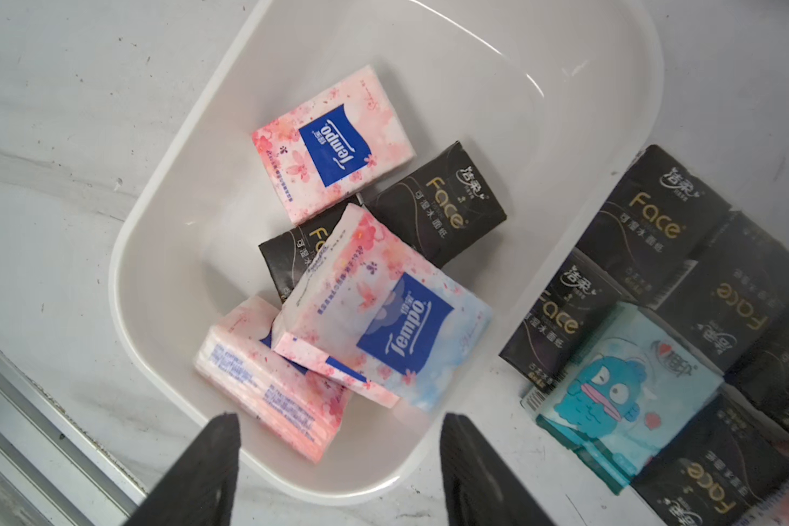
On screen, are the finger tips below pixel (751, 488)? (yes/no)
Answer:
No.
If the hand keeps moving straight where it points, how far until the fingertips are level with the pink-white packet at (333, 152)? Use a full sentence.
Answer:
In the pointing direction, the distance still to close between the jaws and the pink-white packet at (333, 152) is 12.6 cm.
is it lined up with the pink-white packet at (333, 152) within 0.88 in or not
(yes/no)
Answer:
no
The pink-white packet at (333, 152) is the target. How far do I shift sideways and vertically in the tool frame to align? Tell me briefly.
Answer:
You'd move 0.6 cm left and 3.6 cm up.
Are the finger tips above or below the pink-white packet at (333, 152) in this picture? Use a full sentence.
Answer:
In the picture, the finger tips are below the pink-white packet at (333, 152).
